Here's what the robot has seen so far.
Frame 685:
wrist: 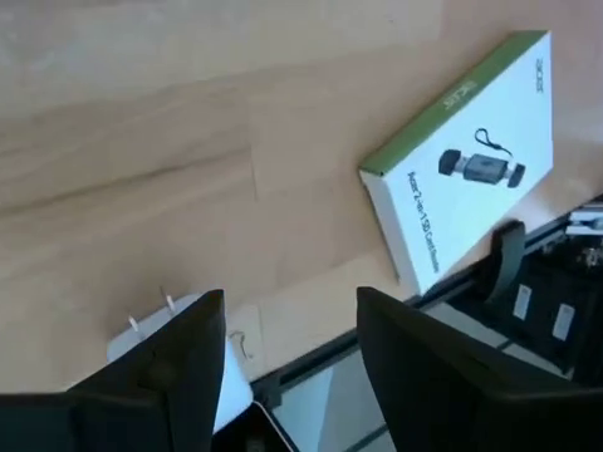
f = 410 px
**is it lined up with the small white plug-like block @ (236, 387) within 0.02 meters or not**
No.

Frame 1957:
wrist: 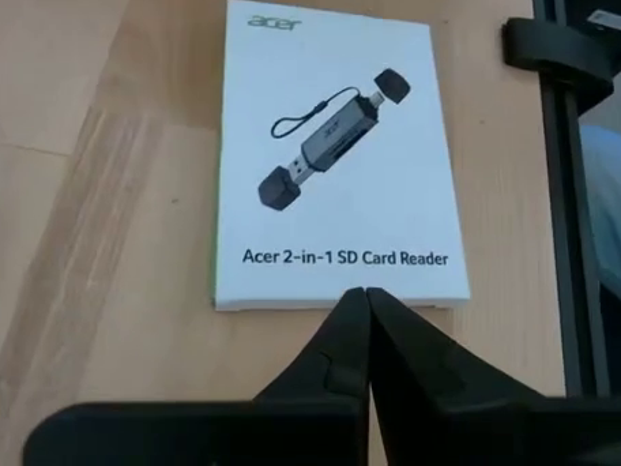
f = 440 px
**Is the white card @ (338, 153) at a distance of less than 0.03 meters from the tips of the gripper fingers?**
No.

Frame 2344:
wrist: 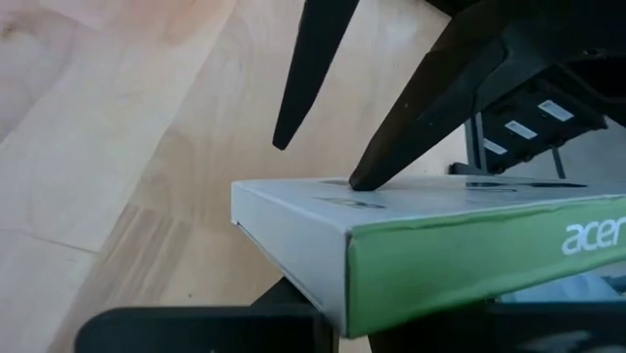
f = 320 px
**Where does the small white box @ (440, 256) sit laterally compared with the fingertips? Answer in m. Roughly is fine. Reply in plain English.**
Just about 0.01 meters right.

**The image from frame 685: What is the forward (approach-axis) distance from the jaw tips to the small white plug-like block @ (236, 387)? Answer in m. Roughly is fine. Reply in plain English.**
0.03 meters from the fingertips.

